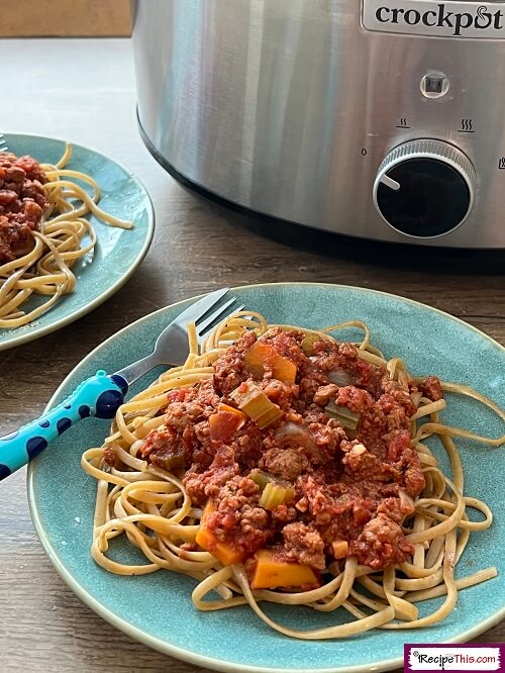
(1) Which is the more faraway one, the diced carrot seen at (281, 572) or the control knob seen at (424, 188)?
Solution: the control knob
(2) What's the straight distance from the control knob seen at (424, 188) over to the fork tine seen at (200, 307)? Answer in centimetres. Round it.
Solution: roughly 13cm
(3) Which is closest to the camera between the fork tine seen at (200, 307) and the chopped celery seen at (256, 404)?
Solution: the chopped celery
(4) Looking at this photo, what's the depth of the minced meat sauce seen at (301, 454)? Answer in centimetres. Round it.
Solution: roughly 57cm
